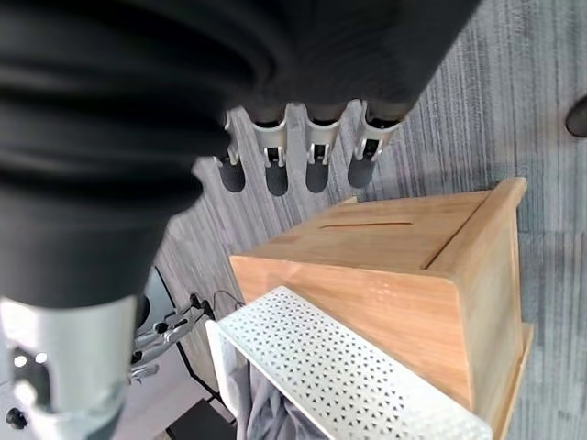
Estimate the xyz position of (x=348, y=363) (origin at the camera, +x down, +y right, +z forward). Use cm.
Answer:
(15.3, 8.1, 34.3)

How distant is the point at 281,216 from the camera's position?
3.263 feet

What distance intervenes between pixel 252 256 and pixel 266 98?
1.392 feet

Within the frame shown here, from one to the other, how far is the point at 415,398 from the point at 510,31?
1.678ft

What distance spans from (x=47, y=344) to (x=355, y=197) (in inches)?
28.37

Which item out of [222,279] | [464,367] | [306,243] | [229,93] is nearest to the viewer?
[229,93]

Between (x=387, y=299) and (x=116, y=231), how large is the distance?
29.7cm

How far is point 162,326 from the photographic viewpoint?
1.430 metres

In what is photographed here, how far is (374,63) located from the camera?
0.067 meters

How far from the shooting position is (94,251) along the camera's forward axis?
6.3 centimetres

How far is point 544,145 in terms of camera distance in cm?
43.4

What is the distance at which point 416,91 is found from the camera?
0.078 metres

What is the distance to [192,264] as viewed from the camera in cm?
164.3

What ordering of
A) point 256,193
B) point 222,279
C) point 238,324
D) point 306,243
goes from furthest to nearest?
point 222,279 → point 256,193 → point 306,243 → point 238,324

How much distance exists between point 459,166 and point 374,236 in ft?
0.805

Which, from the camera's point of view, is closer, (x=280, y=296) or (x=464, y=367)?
(x=464, y=367)

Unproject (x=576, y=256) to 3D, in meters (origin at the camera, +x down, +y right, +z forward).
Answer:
(0.036, 0.480, 0.464)

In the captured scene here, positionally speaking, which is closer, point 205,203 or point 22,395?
point 22,395

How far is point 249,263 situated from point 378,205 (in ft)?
0.925

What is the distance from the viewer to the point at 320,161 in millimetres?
163

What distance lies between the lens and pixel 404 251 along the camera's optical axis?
324 millimetres

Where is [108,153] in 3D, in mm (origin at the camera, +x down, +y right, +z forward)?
(-14, -31, 52)

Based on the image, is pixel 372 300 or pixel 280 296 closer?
pixel 372 300
